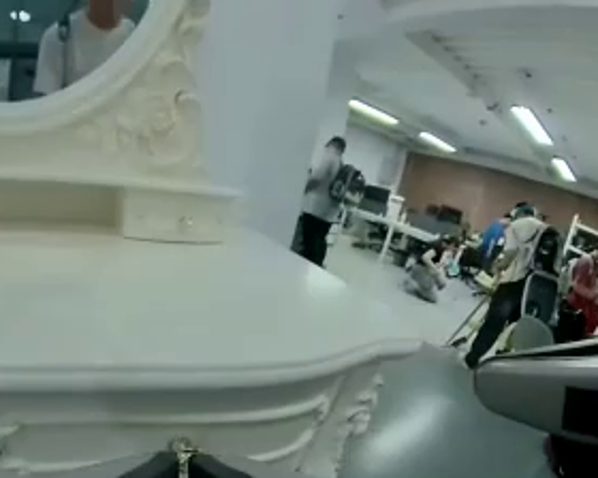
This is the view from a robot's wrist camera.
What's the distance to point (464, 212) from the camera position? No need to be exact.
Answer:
525 cm
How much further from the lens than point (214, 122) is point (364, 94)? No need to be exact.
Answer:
402 cm
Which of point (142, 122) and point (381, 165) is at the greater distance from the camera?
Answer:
point (381, 165)
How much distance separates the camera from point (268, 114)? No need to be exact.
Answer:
68 cm
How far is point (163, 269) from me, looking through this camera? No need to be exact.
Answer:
35 cm
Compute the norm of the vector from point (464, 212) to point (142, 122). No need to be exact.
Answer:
556 cm
